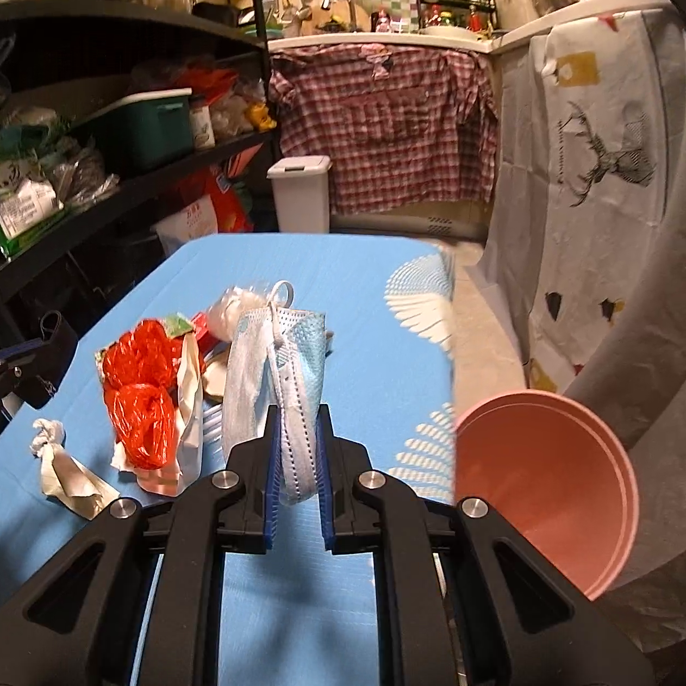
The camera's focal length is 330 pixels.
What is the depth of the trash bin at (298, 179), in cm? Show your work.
Actual size ≈ 18.2 cm
Edges: (273, 194), (328, 194)
Size in pixels = 328 - 273 = 55 px
Distance = focal length × actual size / size in pixels = 330 × 18.2 / 55 = 109.2 cm
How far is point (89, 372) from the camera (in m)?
0.352
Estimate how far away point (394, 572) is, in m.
0.050
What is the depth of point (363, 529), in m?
0.065
